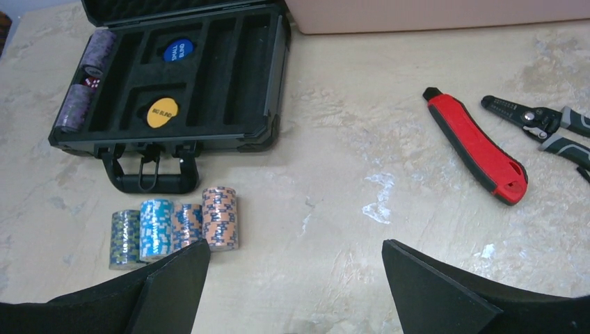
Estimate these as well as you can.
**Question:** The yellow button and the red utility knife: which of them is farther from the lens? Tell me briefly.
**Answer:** I think the yellow button.

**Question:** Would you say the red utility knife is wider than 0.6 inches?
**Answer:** yes

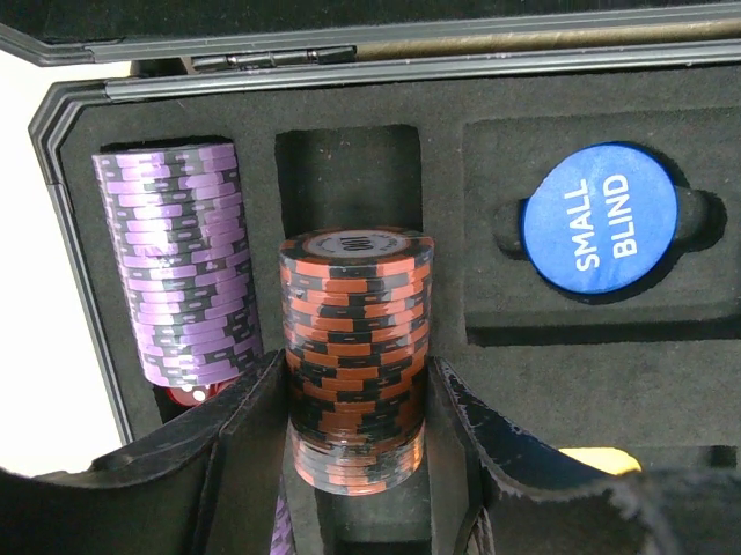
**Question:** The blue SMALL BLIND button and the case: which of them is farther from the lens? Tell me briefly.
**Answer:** I think the blue SMALL BLIND button.

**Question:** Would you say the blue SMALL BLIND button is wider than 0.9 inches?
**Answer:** yes

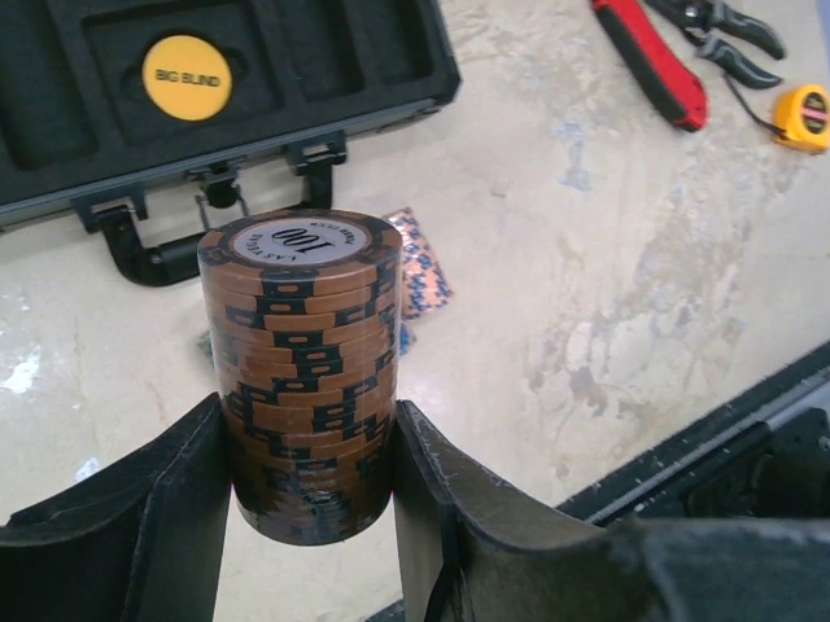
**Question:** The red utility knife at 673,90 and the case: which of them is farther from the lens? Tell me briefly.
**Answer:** I think the red utility knife.

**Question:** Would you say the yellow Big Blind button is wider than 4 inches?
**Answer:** no

